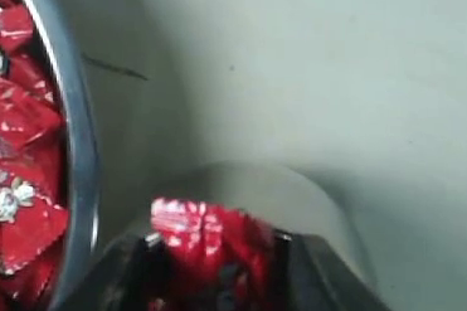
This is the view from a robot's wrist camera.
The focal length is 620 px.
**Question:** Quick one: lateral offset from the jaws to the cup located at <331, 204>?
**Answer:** It's 3.7 centimetres right.

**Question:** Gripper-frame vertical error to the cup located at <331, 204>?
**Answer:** Shift 2.6 centimetres down.

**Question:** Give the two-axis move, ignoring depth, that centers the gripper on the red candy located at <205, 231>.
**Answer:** Move 0.3 centimetres left and 1.2 centimetres up.

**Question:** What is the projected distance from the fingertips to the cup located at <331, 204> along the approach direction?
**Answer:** Estimated 7.6 centimetres.

